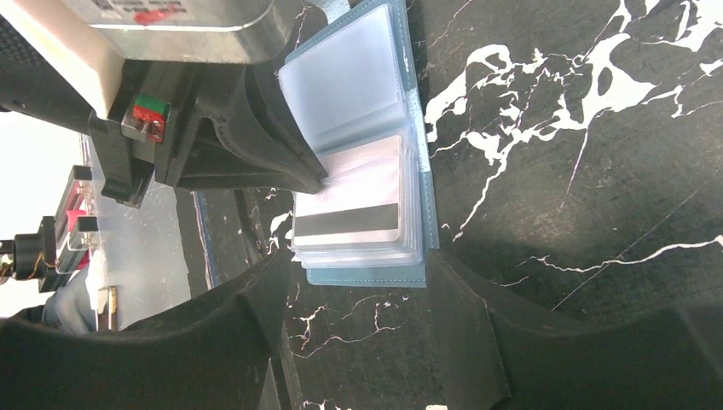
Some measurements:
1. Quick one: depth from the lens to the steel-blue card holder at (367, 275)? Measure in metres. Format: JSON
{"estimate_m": 0.213}
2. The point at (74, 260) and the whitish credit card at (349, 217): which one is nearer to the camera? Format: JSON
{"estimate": "whitish credit card at (349, 217)"}
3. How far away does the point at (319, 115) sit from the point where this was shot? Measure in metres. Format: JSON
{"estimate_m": 0.229}
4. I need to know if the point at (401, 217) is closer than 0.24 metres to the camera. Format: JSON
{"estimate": true}
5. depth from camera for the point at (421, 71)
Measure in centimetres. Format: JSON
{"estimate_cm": 19.2}
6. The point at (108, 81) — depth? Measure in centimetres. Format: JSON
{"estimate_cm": 9.6}
